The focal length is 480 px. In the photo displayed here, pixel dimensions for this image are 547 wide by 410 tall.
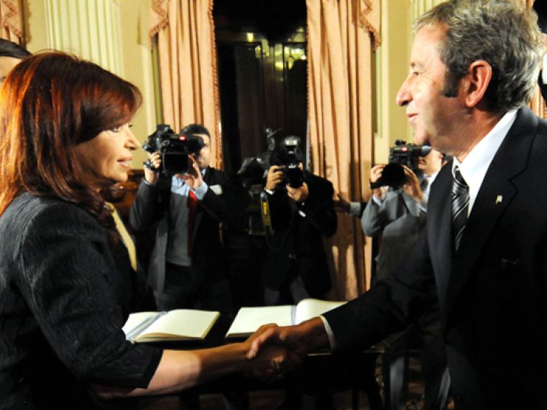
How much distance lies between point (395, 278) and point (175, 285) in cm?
161

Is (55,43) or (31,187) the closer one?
(31,187)

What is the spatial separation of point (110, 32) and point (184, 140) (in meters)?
1.67

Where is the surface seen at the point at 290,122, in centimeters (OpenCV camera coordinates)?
(17, -79, 458)

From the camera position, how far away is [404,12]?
14.3ft

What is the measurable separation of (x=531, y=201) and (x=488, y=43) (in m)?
0.40

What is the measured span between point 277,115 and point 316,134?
47cm

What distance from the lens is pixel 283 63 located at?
449 cm

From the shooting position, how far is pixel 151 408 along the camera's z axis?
110 inches

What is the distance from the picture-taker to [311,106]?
4.28 meters

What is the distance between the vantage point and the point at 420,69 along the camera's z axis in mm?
1246

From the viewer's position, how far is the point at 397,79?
4404 millimetres

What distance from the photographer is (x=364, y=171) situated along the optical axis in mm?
4347

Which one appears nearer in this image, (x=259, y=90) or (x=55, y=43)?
(x=55, y=43)

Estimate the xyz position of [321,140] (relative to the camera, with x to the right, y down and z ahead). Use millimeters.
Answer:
(434, -576, 4306)

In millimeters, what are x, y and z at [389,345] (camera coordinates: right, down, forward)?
(440, 534, 1826)

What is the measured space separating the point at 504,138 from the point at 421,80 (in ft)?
0.85

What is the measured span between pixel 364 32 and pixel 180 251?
8.65 ft

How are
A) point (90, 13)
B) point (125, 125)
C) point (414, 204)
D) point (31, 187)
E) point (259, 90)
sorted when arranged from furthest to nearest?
point (259, 90) > point (90, 13) > point (414, 204) > point (125, 125) > point (31, 187)

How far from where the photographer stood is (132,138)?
129cm

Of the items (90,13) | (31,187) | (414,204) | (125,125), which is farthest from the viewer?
(90,13)

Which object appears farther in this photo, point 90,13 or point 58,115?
point 90,13

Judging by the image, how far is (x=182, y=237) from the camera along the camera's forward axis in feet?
9.33
